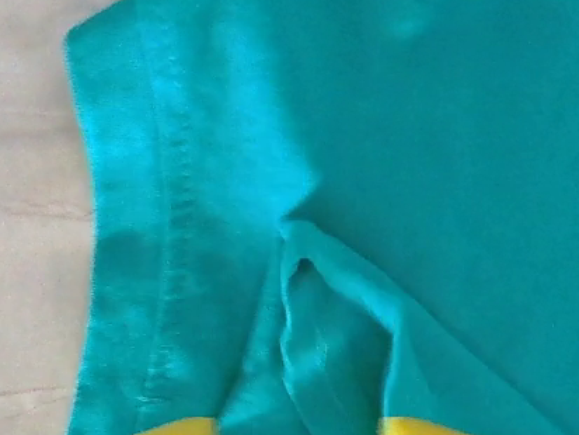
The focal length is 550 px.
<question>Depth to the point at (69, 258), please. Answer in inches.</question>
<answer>5.1 inches.</answer>
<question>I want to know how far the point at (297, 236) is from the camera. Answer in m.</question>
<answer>0.138 metres.</answer>
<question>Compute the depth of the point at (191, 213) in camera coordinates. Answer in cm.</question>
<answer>13.3 centimetres.</answer>
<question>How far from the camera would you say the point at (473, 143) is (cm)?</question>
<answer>14.9 centimetres.</answer>
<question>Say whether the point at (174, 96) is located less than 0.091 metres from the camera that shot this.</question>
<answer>No.</answer>
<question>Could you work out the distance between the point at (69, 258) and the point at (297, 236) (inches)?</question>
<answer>2.2 inches.</answer>
